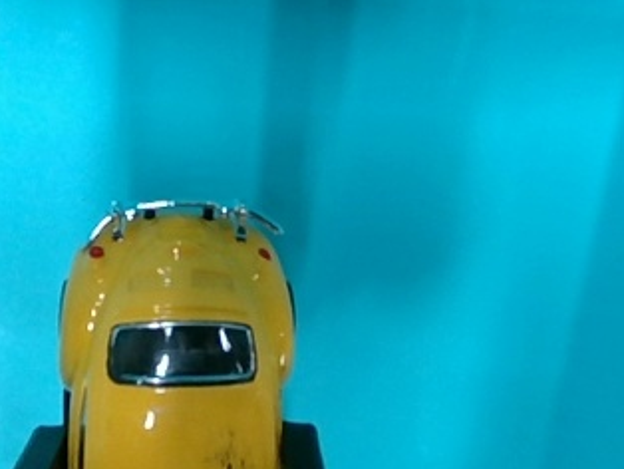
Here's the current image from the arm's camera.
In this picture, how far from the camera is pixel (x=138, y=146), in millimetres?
Approximately 196 millimetres.

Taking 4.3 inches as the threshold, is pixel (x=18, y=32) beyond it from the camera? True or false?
True.

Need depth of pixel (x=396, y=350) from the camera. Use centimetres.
Approximately 24.4 centimetres.

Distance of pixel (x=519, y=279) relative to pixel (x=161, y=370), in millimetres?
Approximately 140 millimetres.

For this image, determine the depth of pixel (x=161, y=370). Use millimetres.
Approximately 139 millimetres.

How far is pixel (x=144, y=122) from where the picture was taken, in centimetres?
Approximately 19.4 centimetres.

